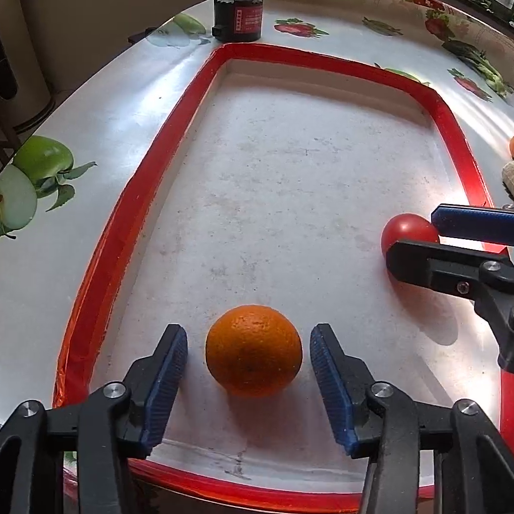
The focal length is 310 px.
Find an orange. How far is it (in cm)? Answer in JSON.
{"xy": [253, 346], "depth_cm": 9.8}
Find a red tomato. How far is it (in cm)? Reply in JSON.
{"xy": [407, 226], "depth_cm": 13.4}
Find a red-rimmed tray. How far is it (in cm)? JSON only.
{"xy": [134, 219], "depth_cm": 14.0}
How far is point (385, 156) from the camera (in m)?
0.196
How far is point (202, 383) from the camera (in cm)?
12.0
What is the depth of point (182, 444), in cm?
10.6
